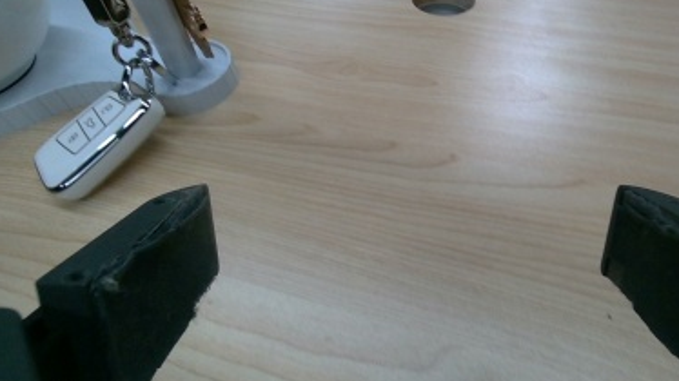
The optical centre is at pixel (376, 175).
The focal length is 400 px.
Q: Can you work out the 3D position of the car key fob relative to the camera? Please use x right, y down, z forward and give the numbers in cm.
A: -13.6, -1.6, 19.0
